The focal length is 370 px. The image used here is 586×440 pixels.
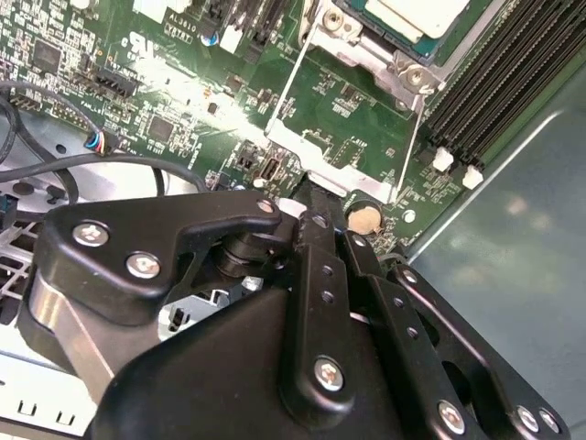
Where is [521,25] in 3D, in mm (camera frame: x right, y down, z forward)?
(102, -86, 159)

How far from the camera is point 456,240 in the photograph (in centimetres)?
20.1

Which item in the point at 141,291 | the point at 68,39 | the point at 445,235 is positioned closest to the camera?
the point at 141,291

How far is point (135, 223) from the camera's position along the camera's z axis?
7.9 centimetres

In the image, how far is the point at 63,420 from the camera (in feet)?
0.63

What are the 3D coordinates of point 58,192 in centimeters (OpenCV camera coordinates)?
(-14.5, -1.6, 22.4)

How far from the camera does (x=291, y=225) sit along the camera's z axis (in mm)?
130

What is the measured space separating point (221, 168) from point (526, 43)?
0.16m

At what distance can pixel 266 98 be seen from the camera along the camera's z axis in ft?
0.58

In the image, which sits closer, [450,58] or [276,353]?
[276,353]

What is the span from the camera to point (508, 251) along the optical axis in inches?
7.71

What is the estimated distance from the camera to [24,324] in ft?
0.25

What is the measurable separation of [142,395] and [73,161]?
0.547ft

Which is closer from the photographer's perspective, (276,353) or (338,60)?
(276,353)

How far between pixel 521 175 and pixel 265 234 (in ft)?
0.46

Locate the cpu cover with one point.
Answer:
[334,173]

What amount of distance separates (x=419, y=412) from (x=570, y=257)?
6.94 inches

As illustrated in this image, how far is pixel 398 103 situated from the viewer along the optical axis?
180 millimetres
